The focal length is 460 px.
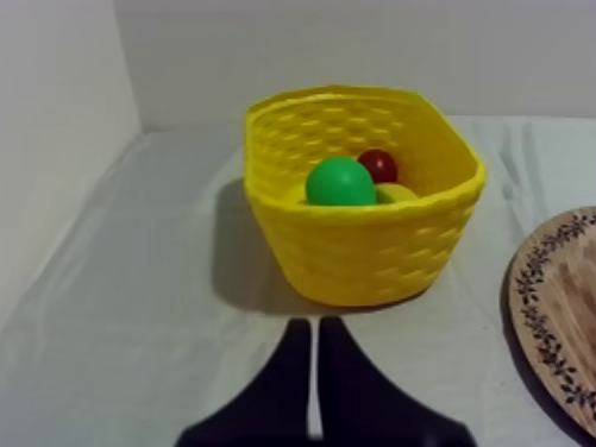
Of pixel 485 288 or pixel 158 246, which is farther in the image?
pixel 158 246

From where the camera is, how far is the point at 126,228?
52.6 centimetres

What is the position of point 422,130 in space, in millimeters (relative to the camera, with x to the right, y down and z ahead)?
(127, -95, 452)

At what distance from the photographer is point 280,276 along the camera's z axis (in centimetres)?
41.7

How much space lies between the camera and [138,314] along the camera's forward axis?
405mm

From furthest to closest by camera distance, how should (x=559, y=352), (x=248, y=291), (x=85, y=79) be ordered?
(x=85, y=79) → (x=248, y=291) → (x=559, y=352)

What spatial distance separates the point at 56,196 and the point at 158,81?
10.99 inches

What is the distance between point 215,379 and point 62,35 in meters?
0.48

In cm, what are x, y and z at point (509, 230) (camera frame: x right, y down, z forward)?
(21.4, 0.6, 43.2)

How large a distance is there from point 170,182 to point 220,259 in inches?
7.58

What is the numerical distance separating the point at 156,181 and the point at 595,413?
0.57 m

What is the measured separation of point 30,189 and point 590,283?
0.59 metres

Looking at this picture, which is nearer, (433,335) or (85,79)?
(433,335)

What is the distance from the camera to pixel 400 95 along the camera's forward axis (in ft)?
1.57

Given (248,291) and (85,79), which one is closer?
(248,291)

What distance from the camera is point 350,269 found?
34.1 centimetres

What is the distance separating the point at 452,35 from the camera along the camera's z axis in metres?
0.59

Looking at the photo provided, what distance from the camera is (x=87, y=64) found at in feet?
1.89

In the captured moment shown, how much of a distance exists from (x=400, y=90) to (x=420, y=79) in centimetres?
18.8

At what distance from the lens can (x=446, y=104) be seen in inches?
25.70

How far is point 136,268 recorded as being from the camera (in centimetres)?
46.3

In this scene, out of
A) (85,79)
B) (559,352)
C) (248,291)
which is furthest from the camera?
(85,79)

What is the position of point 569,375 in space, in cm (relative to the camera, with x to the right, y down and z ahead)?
(19.7, 11.0, 27.9)
